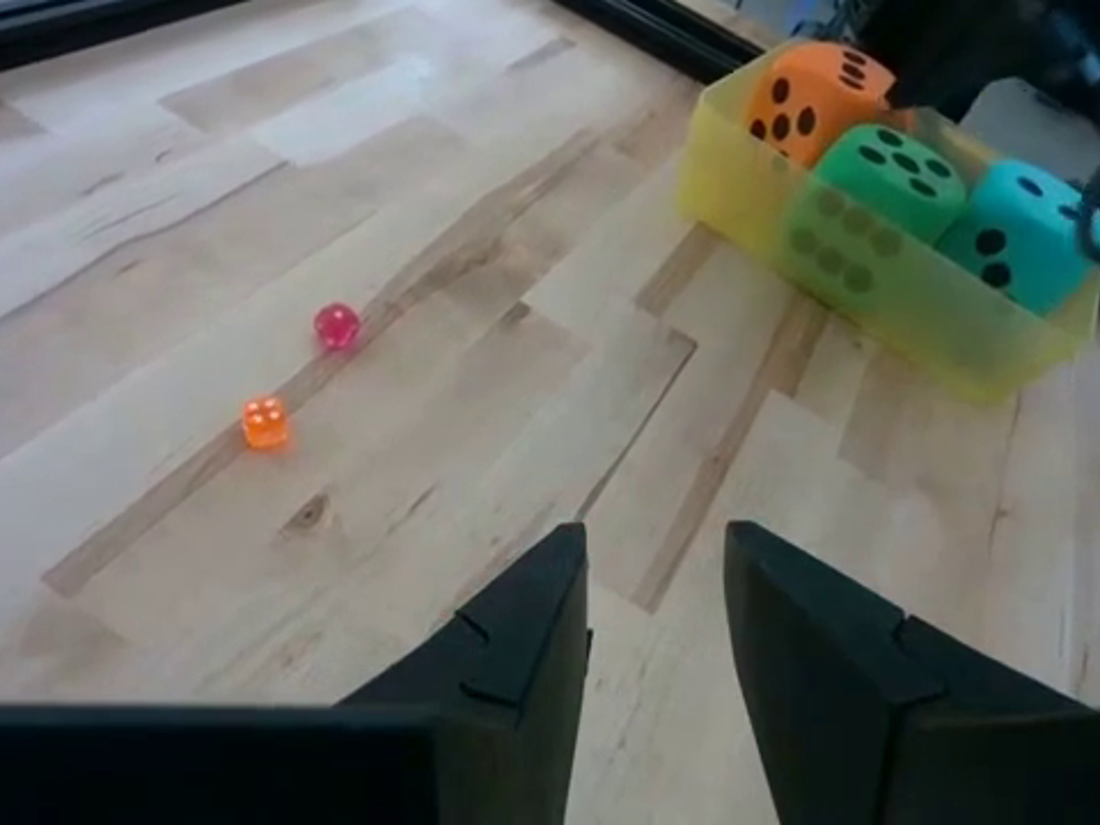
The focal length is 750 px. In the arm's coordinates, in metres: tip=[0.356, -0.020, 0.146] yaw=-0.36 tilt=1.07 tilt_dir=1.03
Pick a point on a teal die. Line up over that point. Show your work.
Teal die: at (1011, 241)
Going straight down, the gripper lands at: (467, 799)
Gap right in the picture ≈ 0.265 m
Gap up in the picture ≈ 0.289 m
Picture right, in the arm's axes = (cos(yaw), sin(yaw)) = (cos(-0.36), sin(-0.36)) = (0.936, -0.352)
Picture up, in the arm's axes = (-sin(yaw), cos(yaw)) = (0.352, 0.936)
Move = gap right * picture right + gap up * picture up = 0.265 * (0.936, -0.352) + 0.289 * (0.352, 0.936) = (0.350, 0.177) m
Goal = tip + move = (0.356, -0.020) + (0.350, 0.177) = (0.706, 0.157) m
Distance to move = sqrt(0.350^2 + 0.177^2) = 0.392 m
Lined up before moving (within 0.02 m)? 0.392 >= 0.02, so no
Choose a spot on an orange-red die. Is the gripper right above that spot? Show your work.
Orange-red die: at (262, 413)
Going straight down, the gripper lands at: (467, 799)
Gap right in the picture ≈ -0.093 m
Gap up in the picture ≈ 0.124 m
Picture right, in the arm's axes = (cos(yaw), sin(yaw)) = (cos(-0.36), sin(-0.36)) = (0.936, -0.352)
Picture up, in the arm's axes = (-sin(yaw), cos(yaw)) = (0.352, 0.936)
Move = gap right * picture right + gap up * picture up = -0.093 * (0.936, -0.352) + 0.124 * (0.352, 0.936) = (-0.043, 0.149) m
Goal = tip + move = (0.356, -0.020) + (-0.043, 0.149) = (0.313, 0.129) m
Distance to move = sqrt((-0.043)^2 + 0.149^2) = 0.155 m
Lined up (within 0.02 m)? 0.155 >= 0.02, so no
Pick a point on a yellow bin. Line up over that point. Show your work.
Yellow bin: at (986, 344)
Going straight down, the gripper lands at: (467, 799)
Gap right in the picture ≈ 0.252 m
Gap up in the picture ≈ 0.233 m
Picture right, in the arm's axes = (cos(yaw), sin(yaw)) = (cos(-0.36), sin(-0.36)) = (0.936, -0.352)
Picture up, in the arm's axes = (-sin(yaw), cos(yaw)) = (0.352, 0.936)
Move = gap right * picture right + gap up * picture up = 0.252 * (0.936, -0.352) + 0.233 * (0.352, 0.936) = (0.318, 0.129) m
Goal = tip + move = (0.356, -0.020) + (0.318, 0.129) = (0.674, 0.109) m
Distance to move = sqrt(0.318^2 + 0.129^2) = 0.343 m
Lined up before moving (within 0.02 m)? 0.343 >= 0.02, so no
